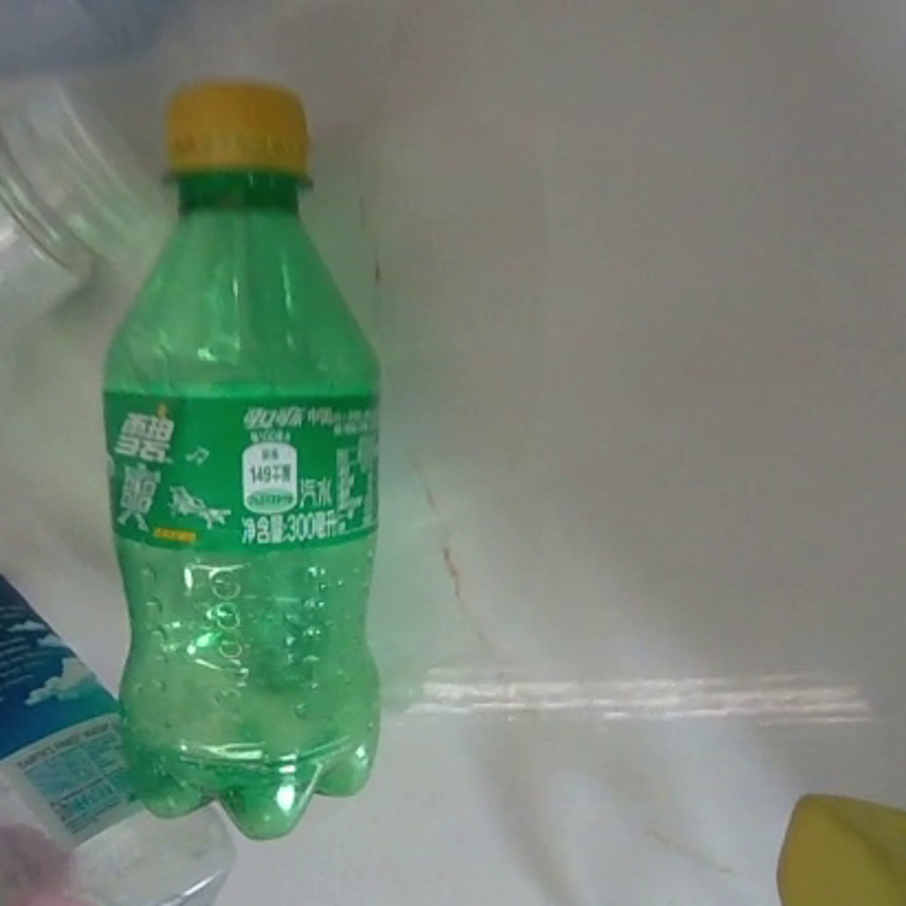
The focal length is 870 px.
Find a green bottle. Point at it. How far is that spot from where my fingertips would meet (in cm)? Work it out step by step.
Where the fingertips would meet: pixel (375, 836), depth ≈ 9.4 cm
Green bottle: pixel (245, 506), depth ≈ 16.8 cm
Forward = object depth − fingertip depth = 16.8 − 9.4 = 7.4 cm
Right of the fingertips ≈ -2.4 cm
Down from the fingertips ≈ -3.8 cm
Distance = √(forward² + right² + down²) = √(7.4² + (-2.4)² + (-3.8)²) = 8.7 cm
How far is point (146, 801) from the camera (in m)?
0.202
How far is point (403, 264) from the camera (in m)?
0.208
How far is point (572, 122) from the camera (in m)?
0.190
